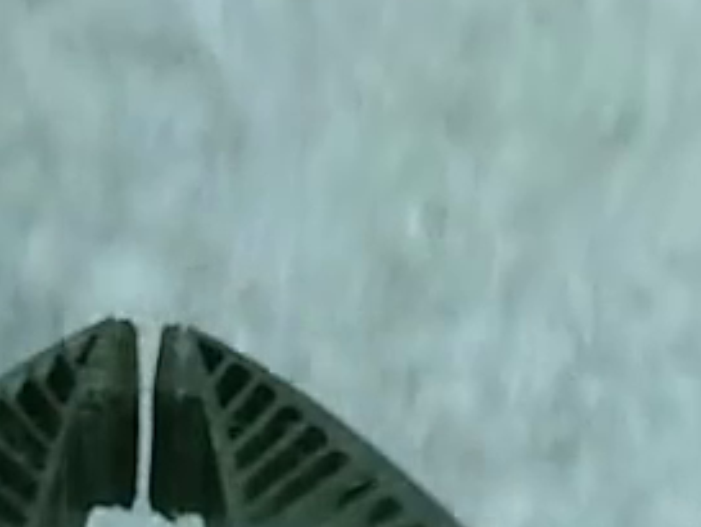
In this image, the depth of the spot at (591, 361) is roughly 18.8 cm.
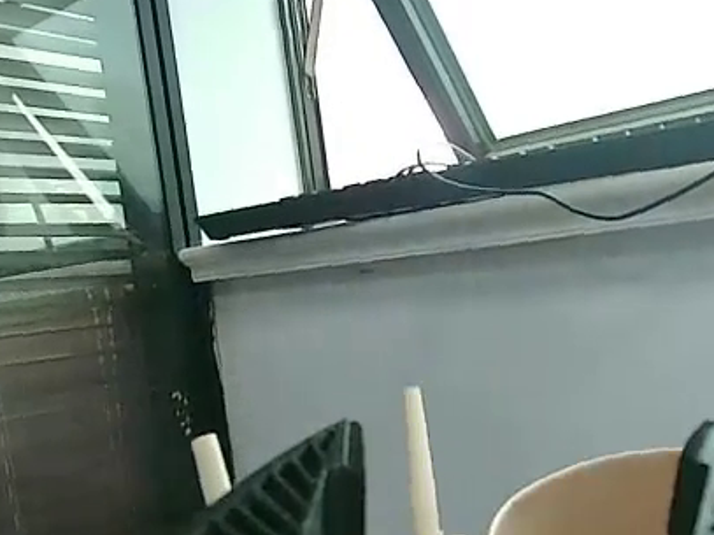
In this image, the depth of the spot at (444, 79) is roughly 78.8 cm.
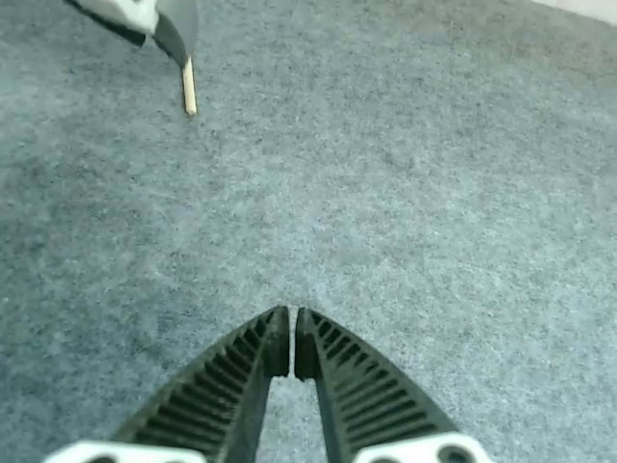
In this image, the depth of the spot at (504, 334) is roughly 21.0 cm.
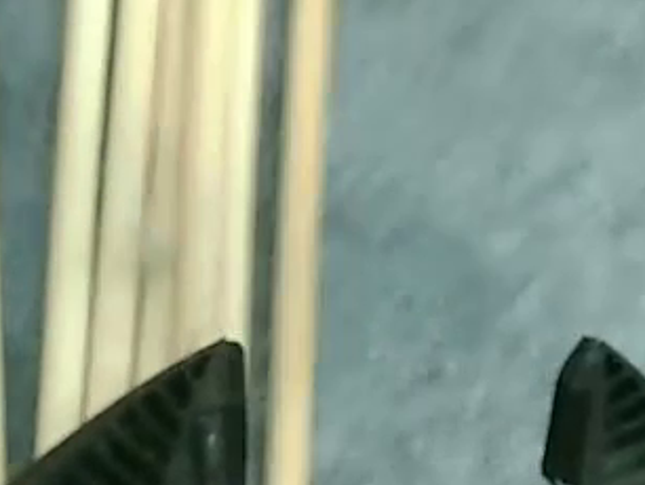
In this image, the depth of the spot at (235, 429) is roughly 11.3 cm.
